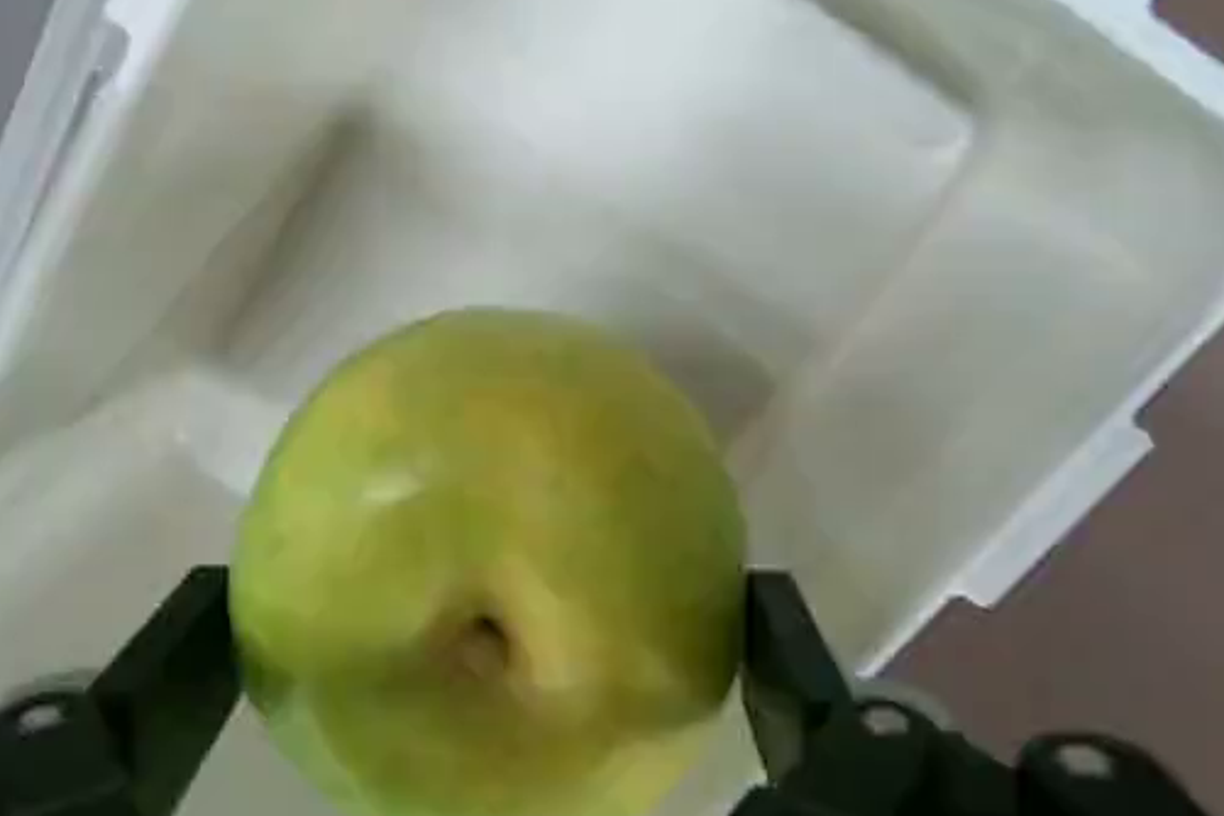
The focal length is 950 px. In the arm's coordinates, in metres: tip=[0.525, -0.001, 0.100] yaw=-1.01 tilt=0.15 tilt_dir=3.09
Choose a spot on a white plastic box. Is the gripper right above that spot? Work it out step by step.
White plastic box: at (1127, 177)
Spot straight below the gripper: (496, 592)
Offset right in the picture ≈ 0.101 m
Offset up in the picture ≈ 0.067 m
Picture right, in the arm's axes = (cos(yaw), sin(yaw)) = (cos(-1.01), sin(-1.01)) = (0.532, -0.847)
Picture up, in the arm's axes = (-sin(yaw), cos(yaw)) = (0.847, 0.532)
Move = offset right × picture right + offset up × picture up = 0.101 × (0.532, -0.847) + 0.067 × (0.847, 0.532) = (0.110, -0.050) m
New position = tip + move = (0.525, -0.001) + (0.110, -0.050) = (0.635, -0.051) m
Length of the move = √(0.110² + (-0.050)²) = 0.121 m
Lined up (within 0.02 m)? 0.121 ≥ 0.02, so no
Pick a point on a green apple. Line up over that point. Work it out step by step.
Green apple: at (484, 570)
Spot straight below the gripper: (496, 592)
Offset right in the picture ≈ 0.004 m
Offset up in the picture ≈ 0.023 m
Picture right, in the arm's axes = (cos(yaw), sin(yaw)) = (cos(-1.01), sin(-1.01)) = (0.532, -0.847)
Picture up, in the arm's axes = (-sin(yaw), cos(yaw)) = (0.847, 0.532)
Move = offset right × picture right + offset up × picture up = 0.004 × (0.532, -0.847) + 0.023 × (0.847, 0.532) = (0.022, 0.009) m
New position = tip + move = (0.525, -0.001) + (0.022, 0.009) = (0.547, 0.008) m
Length of the move = √(0.022² + 0.009²) = 0.024 m
Lined up before moving (within 0.02 m)? 0.024 ≥ 0.02, so no
